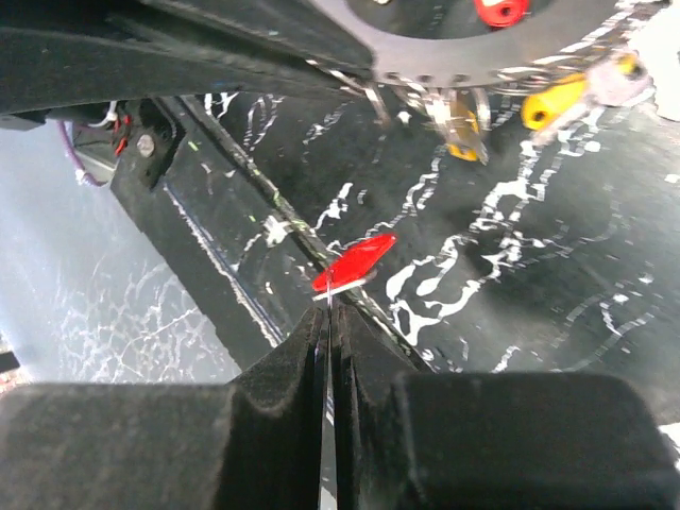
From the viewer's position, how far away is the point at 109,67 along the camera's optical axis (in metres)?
0.103

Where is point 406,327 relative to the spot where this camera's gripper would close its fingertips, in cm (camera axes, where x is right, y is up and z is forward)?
(4.9, -2.6, 11.0)

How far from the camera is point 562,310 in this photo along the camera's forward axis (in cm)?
21.1

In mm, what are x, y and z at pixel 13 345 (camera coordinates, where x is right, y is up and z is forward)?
(-477, -127, 602)

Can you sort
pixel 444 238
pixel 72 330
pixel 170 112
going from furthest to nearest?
1. pixel 72 330
2. pixel 170 112
3. pixel 444 238

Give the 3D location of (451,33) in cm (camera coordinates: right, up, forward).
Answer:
(5.9, 12.0, 22.1)

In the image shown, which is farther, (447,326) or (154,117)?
(154,117)

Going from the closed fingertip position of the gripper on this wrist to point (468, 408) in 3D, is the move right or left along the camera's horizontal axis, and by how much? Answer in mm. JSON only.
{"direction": "right", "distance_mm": 18}

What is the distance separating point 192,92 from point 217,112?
217mm

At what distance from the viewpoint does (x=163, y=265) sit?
38.2 centimetres

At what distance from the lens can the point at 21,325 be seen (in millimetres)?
577

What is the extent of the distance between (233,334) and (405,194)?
0.619 feet

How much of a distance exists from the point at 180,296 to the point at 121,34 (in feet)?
0.994

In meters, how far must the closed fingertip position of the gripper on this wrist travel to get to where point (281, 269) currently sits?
0.167

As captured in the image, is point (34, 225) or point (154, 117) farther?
point (34, 225)

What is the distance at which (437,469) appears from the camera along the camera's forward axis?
0.112ft

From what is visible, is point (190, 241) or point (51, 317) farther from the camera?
point (51, 317)

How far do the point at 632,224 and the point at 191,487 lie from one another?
219mm

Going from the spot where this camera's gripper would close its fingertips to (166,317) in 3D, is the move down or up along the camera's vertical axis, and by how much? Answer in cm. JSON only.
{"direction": "down", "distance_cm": 3.8}

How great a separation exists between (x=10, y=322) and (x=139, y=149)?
0.420 metres

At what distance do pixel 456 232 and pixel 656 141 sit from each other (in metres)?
0.098

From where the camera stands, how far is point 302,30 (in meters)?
0.118

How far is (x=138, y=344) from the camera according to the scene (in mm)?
427

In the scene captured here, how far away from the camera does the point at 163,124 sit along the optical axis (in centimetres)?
35.0

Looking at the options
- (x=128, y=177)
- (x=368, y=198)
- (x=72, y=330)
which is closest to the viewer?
(x=368, y=198)

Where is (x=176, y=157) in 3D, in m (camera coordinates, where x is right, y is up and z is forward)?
(-0.140, 0.086, 0.355)

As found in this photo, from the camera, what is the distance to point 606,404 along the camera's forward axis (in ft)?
0.106
